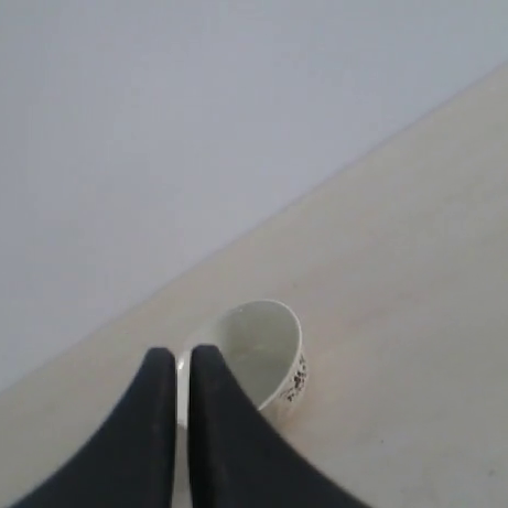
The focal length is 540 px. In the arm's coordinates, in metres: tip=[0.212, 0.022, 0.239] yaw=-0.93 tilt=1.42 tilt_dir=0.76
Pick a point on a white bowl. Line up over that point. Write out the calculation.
White bowl: pixel (267, 349)
Where the gripper would land: below the image
Error right in the image ≈ -0.083 m
Error up in the image ≈ 0.274 m
Image right, in the arm's axes = (cos(yaw), sin(yaw)) = (cos(-0.93), sin(-0.93)) = (0.598, -0.802)
Image up, in the arm's axes = (-sin(yaw), cos(yaw)) = (0.802, 0.598)
Move = error right * image right + error up * image up = -0.083 * (0.598, -0.802) + 0.274 * (0.802, 0.598) = (0.170, 0.230) m
New position = tip + move = (0.212, 0.022) + (0.170, 0.230) = (0.382, 0.252) m
Length of the move = sqrt(0.170^2 + 0.230^2) = 0.286 m
Lined up before moving (within 0.02 m)? 0.286 >= 0.02, so no
